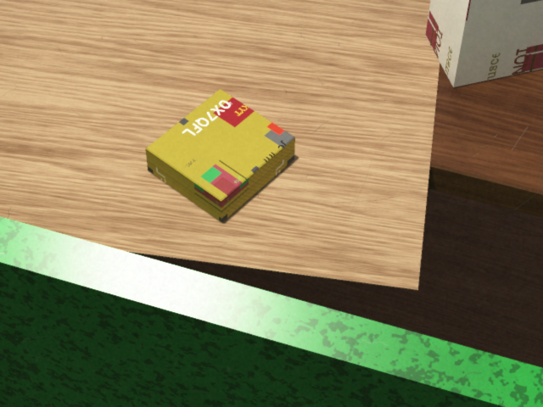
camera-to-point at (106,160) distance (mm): 893
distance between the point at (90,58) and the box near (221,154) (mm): 167
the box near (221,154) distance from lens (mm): 863
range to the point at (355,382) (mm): 440
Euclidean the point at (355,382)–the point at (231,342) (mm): 49
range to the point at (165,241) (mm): 846
